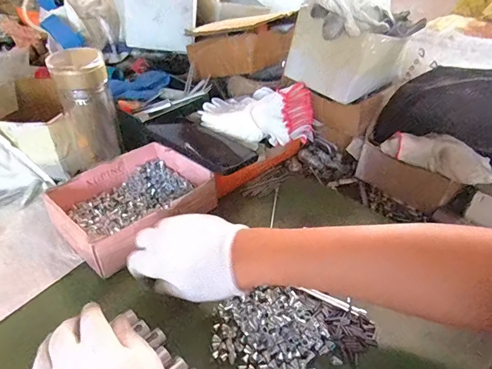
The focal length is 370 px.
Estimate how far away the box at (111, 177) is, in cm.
48.5
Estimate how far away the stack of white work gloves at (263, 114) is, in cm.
57.3
